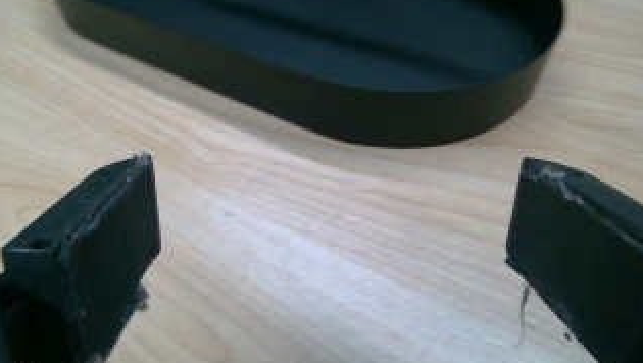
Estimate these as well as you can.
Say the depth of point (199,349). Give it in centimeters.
~13.3 centimeters
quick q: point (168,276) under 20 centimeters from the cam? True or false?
true
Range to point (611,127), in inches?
~7.6 inches
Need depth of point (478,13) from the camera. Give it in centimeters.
~25.0 centimeters
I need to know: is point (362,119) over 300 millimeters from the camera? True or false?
false
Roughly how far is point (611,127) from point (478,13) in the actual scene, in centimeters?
~9.7 centimeters
